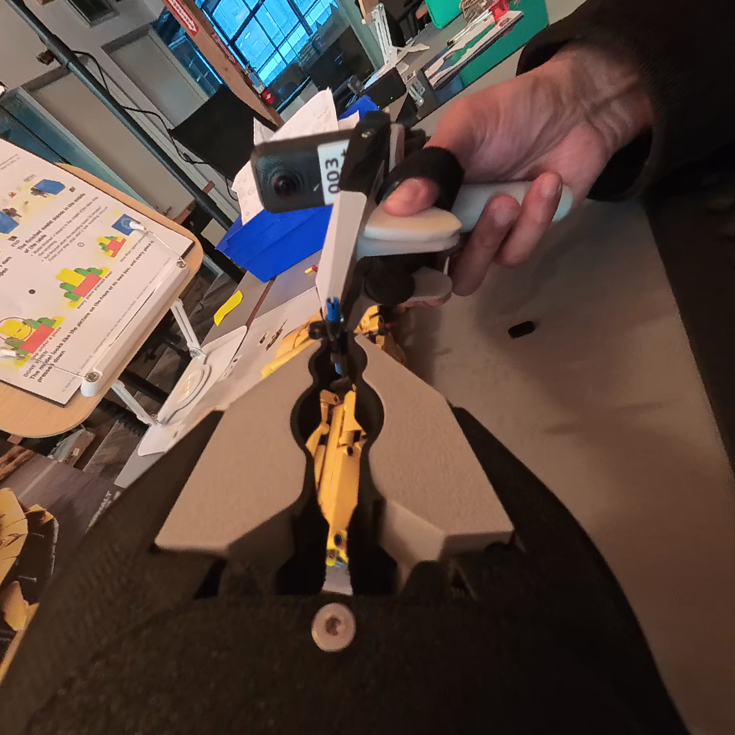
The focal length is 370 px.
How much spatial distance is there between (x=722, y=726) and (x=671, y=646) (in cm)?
1.9

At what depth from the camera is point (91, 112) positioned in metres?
3.677

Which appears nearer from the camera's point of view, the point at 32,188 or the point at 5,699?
the point at 5,699

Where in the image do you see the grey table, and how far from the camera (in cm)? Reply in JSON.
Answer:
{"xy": [568, 361], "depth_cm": 21.2}

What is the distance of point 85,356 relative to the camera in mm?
391

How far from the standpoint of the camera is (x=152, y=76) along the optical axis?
14.422 feet

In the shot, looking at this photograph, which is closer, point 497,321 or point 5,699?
point 5,699

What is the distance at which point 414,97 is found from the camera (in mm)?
821

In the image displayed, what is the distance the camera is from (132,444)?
2.679m

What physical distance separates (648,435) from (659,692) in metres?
0.145

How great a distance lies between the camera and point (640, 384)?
0.599 ft

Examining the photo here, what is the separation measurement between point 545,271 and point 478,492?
0.233m

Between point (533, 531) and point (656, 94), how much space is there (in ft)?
0.743

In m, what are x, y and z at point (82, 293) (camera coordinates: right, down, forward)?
(-0.344, -0.088, 0.418)

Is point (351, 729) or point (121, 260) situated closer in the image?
point (351, 729)

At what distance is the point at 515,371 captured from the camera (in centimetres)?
22.9

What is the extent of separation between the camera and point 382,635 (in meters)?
0.049

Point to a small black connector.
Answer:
(334, 344)

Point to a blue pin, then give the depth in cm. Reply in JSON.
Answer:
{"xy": [333, 307], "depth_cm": 14.3}

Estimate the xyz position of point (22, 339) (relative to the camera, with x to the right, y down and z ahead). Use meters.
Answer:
(-0.374, -0.030, 0.371)
